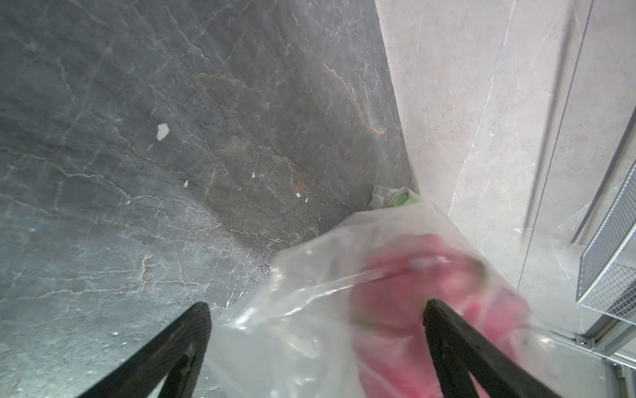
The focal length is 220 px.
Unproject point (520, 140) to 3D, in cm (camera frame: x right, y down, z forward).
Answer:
(34.9, -7.9, 38.2)

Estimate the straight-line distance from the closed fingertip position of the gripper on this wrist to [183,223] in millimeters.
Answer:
114

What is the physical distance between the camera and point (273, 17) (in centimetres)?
19.4

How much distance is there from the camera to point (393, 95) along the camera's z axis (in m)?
0.39

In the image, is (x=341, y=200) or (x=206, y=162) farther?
(x=341, y=200)

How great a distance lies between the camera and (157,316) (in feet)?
0.49

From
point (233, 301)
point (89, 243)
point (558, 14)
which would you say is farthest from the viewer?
point (558, 14)

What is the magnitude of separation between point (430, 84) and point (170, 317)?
45.9 centimetres

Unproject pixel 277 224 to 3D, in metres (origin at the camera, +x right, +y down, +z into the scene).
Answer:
(-0.040, 0.031, 0.219)

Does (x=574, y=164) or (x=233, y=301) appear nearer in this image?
(x=233, y=301)

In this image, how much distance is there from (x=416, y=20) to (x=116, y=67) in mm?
383

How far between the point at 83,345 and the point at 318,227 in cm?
19.8

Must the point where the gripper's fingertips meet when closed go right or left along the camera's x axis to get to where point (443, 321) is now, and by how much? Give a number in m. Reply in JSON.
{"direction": "right", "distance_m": 0.047}

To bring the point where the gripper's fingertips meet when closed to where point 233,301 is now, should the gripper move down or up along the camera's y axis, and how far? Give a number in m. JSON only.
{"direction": "down", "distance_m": 0.039}

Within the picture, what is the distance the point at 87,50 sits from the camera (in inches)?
4.47

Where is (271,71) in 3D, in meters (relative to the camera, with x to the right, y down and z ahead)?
(-0.041, -0.098, 0.197)

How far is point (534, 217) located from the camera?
0.47 m

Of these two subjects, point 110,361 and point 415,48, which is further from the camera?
point 415,48

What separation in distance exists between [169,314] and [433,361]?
16.3 centimetres

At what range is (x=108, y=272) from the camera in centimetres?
12.8

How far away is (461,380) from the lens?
0.08m

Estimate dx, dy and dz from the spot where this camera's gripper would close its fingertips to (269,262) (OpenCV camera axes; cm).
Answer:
(-4.7, 1.5, 12.1)

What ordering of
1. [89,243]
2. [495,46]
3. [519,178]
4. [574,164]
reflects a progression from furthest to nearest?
[519,178] → [574,164] → [495,46] → [89,243]

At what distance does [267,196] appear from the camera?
20.7 cm

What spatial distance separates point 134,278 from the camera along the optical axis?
137 millimetres

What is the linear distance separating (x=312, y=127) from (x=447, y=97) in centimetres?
29.1

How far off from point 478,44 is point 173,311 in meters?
0.47
